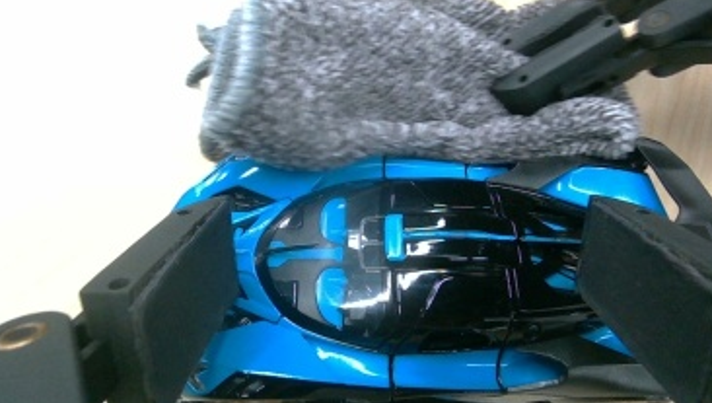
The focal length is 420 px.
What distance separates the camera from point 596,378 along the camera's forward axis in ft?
0.307

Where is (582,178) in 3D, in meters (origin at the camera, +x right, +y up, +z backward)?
(0.064, 0.007, -0.116)

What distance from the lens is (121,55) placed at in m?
0.167

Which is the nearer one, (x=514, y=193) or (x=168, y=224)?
(x=168, y=224)

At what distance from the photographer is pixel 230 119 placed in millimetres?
100

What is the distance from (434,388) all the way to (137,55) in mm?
162

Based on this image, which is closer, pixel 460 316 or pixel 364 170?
pixel 460 316

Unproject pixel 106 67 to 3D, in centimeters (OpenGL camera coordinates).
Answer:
(-9.6, 5.2, -16.3)

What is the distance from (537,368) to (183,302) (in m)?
0.076

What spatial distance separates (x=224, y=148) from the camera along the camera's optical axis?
4.30 inches

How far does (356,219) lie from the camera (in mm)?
106

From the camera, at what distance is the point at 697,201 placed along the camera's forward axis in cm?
11.0

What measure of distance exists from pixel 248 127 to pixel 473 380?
7.8 centimetres

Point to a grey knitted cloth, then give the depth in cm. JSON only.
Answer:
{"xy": [382, 76], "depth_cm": 11.7}

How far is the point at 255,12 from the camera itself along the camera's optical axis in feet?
0.328

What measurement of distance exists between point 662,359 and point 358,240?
62mm

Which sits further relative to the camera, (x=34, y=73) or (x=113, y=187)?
(x=34, y=73)

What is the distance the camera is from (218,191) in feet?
0.381
